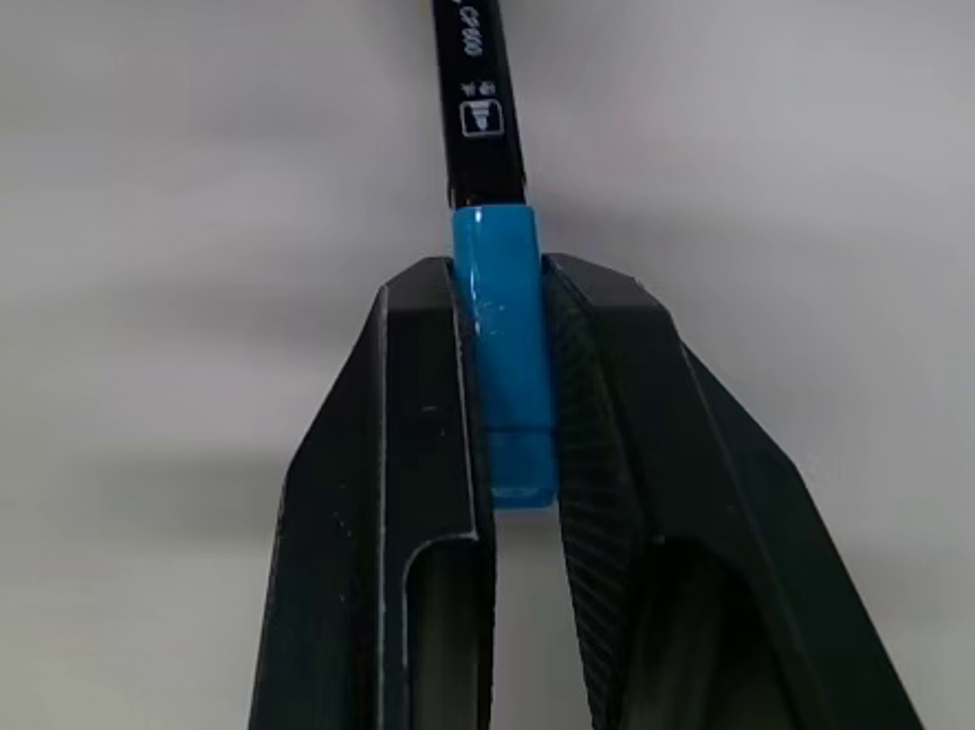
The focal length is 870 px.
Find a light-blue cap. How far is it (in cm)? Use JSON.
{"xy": [500, 350], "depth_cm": 9.0}
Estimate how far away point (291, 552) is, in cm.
6.1
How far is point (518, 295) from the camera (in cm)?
9.2
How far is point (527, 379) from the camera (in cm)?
8.8
